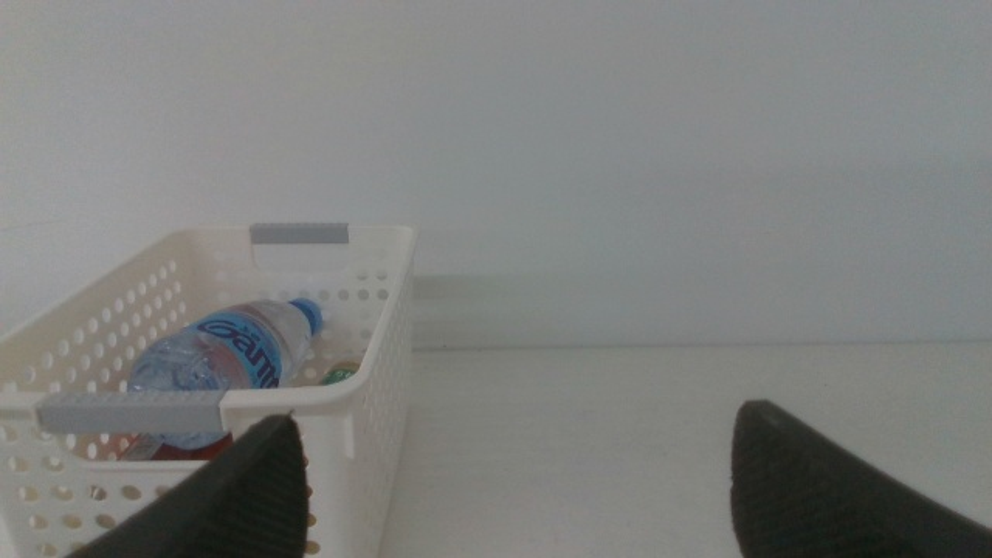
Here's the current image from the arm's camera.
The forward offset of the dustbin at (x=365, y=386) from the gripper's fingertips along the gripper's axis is 7 inches.
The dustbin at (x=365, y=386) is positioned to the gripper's left.
